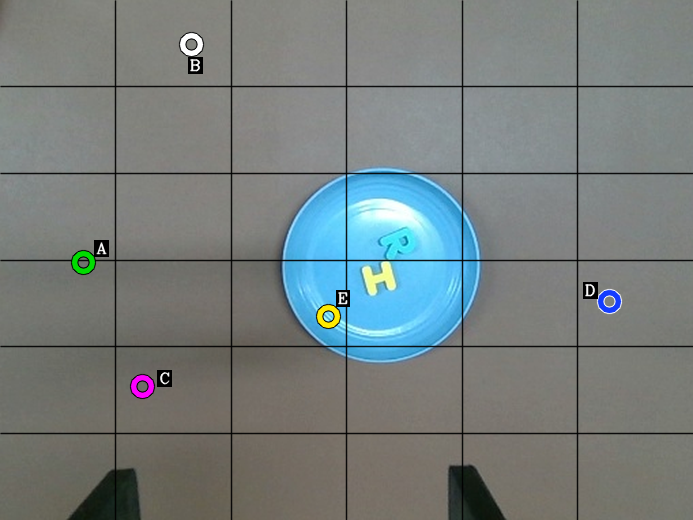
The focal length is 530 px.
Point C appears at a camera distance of 57 centimetres.
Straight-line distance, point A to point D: 56 centimetres.
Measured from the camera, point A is 55 centimetres away.
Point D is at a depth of 56 centimetres.
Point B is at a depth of 53 centimetres.
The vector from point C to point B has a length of 36 centimetres.
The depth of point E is 55 centimetres.
